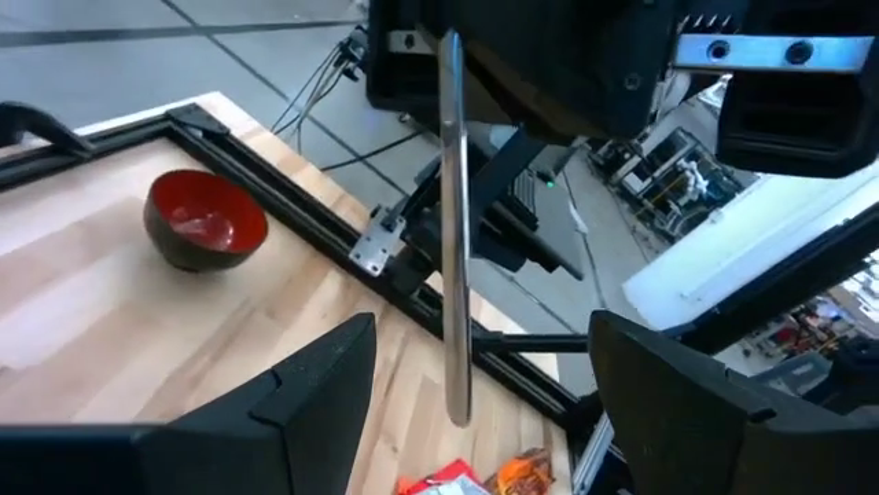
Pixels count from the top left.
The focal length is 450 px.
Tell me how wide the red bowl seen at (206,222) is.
Looks like 11.4 cm.

